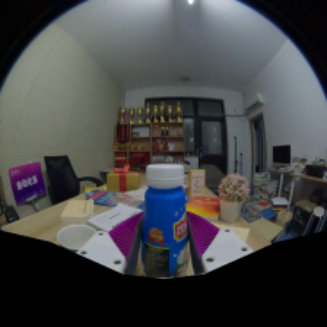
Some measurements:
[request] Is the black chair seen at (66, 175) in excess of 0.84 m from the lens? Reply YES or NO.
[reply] YES
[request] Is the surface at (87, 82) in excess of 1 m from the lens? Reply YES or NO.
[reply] YES
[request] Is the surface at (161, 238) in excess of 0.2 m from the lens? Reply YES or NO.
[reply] NO
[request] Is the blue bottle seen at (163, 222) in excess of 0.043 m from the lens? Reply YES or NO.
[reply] YES
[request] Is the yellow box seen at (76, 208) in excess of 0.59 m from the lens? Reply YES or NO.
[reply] NO
